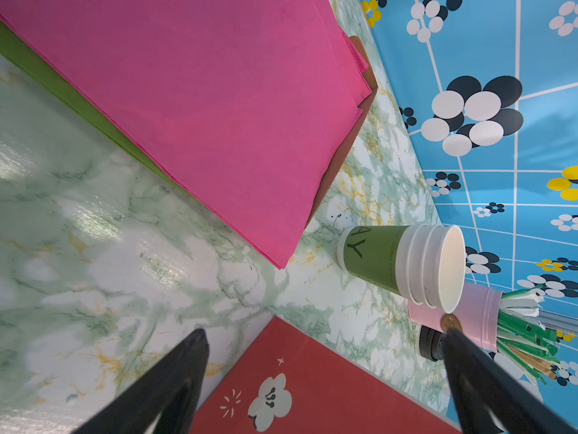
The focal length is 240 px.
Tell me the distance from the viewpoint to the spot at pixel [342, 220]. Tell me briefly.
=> Looking through the camera, the spot at pixel [342, 220] is about 0.351 m away.
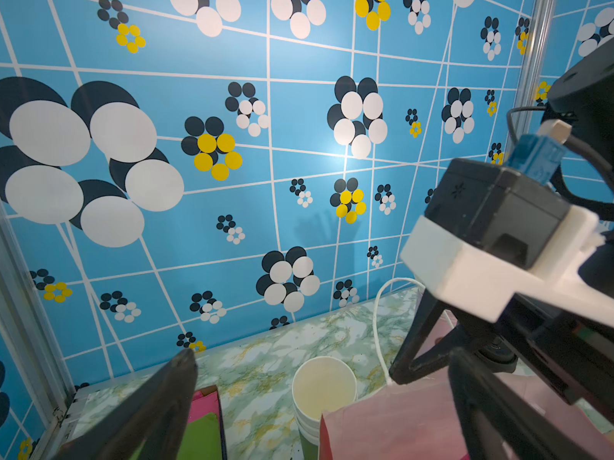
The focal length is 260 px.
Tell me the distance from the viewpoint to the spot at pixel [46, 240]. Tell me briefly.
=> Looking through the camera, the spot at pixel [46, 240] is about 0.469 m away.
